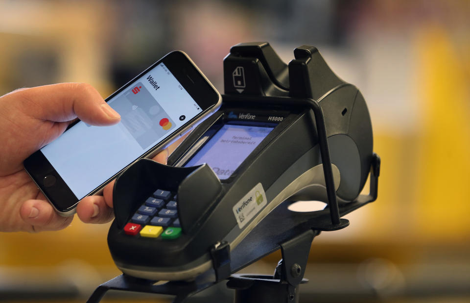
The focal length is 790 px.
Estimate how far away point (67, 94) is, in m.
0.574
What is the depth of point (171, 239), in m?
0.446
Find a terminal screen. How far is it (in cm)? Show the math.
Position in the image: (229, 147)
Edge pixels: (185, 166), (272, 127)
Size in the image = sqrt((272 - 185)^2 + (166 - 127)^2) = 95 px
Real size: about 6.2 cm
Depth = focal length * real size / size in the image = 790 * 6.2 / 95 = 51.6 cm
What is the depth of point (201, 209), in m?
0.454
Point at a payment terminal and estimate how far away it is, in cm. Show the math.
Position in the image: (245, 166)
Edge pixels: (115, 260), (352, 86)
Size in the image = sqrt((352 - 115)^2 + (260 - 86)^2) = 294 px
Real size: about 18.9 cm
Depth = focal length * real size / size in the image = 790 * 18.9 / 294 = 50.8 cm
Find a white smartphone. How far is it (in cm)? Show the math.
Position in the image: (126, 138)
Edge pixels: (41, 190), (202, 75)
Size in the image = sqrt((202 - 41)^2 + (190 - 75)^2) = 198 px
Real size: about 14.8 cm
Depth = focal length * real size / size in the image = 790 * 14.8 / 198 = 59.1 cm
